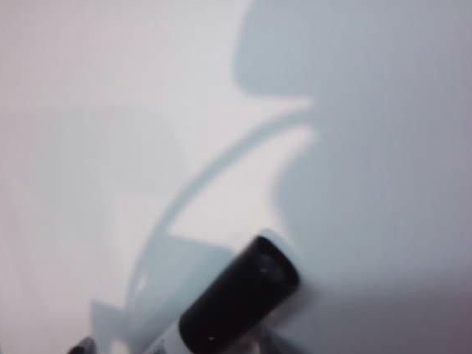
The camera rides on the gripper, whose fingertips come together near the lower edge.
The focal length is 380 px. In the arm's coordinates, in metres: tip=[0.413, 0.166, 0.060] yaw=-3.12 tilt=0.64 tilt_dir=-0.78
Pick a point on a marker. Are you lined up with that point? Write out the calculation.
Marker: at (260, 277)
Where the gripper would land if it went straight down: (188, 335)
Error right in the picture ≈ 0.019 m
Error up in the picture ≈ 0.019 m
Picture right, in the arm's axes = (cos(yaw), sin(yaw)) = (cos(-3.12), sin(-3.12)) = (-1.000, -0.022)
Picture up, in the arm's axes = (-sin(yaw), cos(yaw)) = (0.022, -1.000)
Move = error right * picture right + error up * picture up = 0.019 * (-1.000, -0.022) + 0.019 * (0.022, -1.000) = (-0.019, -0.019) m
Goal = tip + move = (0.413, 0.166) + (-0.019, -0.019) = (0.394, 0.147) m
Length of the move = sqrt((-0.019)^2 + (-0.019)^2) = 0.027 m
Lined up (within 0.02 m)? 0.027 >= 0.02, so no
